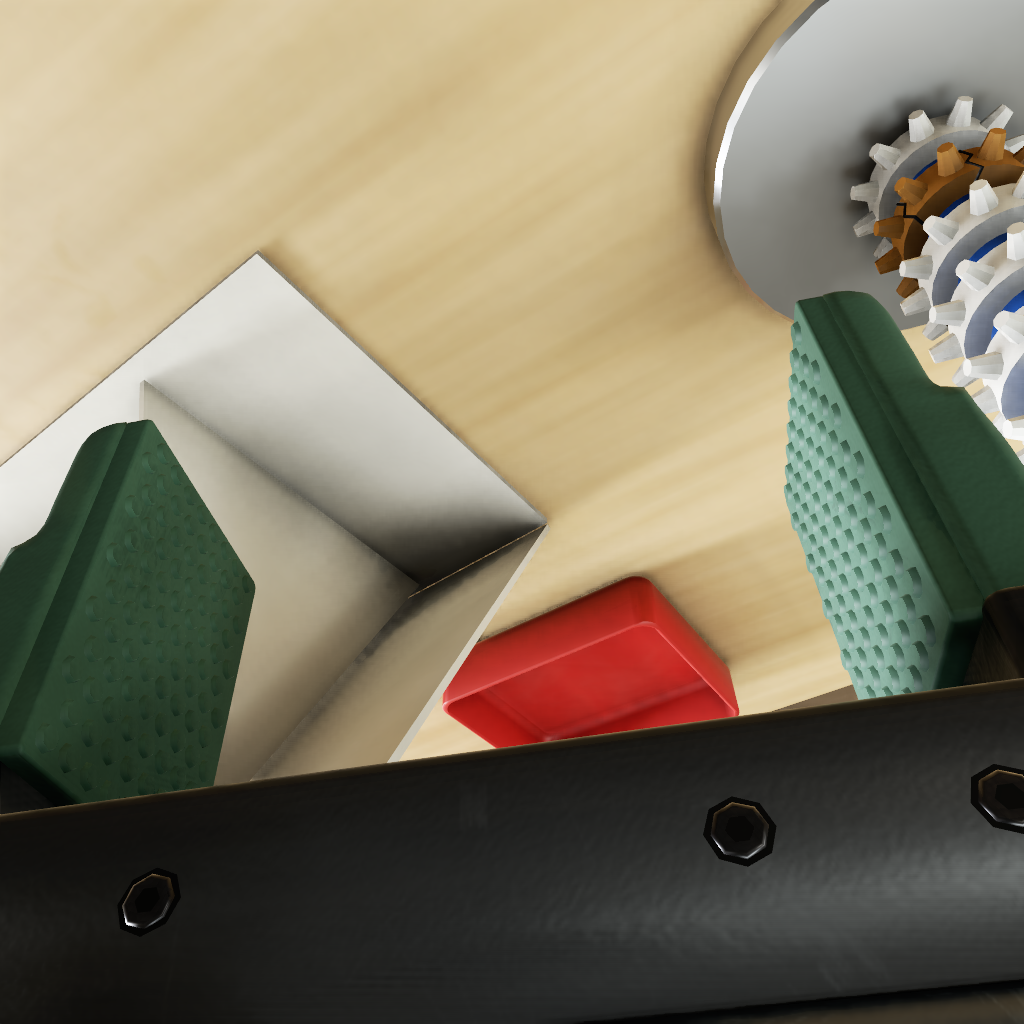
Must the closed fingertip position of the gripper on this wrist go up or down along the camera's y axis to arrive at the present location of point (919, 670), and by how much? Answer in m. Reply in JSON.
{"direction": "down", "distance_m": 0.023}

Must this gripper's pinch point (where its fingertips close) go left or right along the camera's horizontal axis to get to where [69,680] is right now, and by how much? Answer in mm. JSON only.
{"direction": "left", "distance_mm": 44}

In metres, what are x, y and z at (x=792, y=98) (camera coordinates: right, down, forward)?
(0.090, -0.133, 0.281)

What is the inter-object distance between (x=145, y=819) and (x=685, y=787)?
0.04 m

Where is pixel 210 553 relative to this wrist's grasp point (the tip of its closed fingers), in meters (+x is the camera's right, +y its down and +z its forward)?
(-0.042, 0.014, 0.003)

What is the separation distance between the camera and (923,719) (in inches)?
2.49

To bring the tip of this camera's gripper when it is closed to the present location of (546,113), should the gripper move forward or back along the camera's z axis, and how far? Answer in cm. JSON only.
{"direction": "forward", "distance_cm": 17.1}

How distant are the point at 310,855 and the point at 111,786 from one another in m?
0.05

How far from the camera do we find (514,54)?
0.29 metres

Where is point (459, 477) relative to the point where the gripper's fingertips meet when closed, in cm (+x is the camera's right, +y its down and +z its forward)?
(-2.2, -0.9, 28.8)

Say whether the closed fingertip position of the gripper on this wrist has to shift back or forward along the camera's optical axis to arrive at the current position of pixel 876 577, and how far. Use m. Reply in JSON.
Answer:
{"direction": "back", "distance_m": 0.036}

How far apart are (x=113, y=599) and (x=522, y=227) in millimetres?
261

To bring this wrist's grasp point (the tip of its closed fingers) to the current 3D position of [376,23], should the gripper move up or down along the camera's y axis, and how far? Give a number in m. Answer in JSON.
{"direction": "up", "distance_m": 0.149}

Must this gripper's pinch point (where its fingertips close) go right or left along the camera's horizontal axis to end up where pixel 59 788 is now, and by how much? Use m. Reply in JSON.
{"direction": "left", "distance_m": 0.044}

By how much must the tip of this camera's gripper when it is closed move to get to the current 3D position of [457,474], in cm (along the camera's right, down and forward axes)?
(-2.3, -1.0, 28.7)

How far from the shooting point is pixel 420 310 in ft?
1.17

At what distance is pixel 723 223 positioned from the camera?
31.2 centimetres

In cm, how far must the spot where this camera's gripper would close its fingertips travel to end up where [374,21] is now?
21.5

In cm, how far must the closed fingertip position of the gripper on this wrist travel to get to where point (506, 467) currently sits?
28.9

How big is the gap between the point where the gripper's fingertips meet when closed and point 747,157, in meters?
0.21
